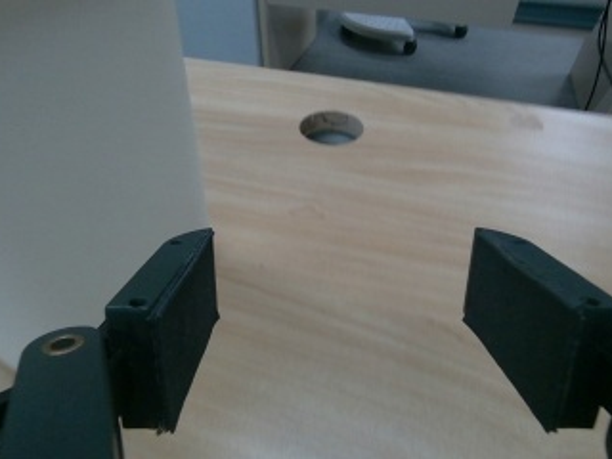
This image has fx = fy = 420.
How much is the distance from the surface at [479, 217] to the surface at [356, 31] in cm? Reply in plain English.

About 168.8cm, straight-line.

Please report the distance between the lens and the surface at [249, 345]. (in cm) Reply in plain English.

Approximately 19.2cm.

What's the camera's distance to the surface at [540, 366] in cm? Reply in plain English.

The depth is 7.6cm.

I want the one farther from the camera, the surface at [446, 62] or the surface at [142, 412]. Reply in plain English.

That's the surface at [446, 62].

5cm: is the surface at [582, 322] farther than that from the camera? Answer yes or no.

yes

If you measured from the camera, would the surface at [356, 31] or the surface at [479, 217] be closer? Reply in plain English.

Going with the surface at [479, 217].

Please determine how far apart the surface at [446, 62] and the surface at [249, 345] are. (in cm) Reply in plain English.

173.0cm or so.

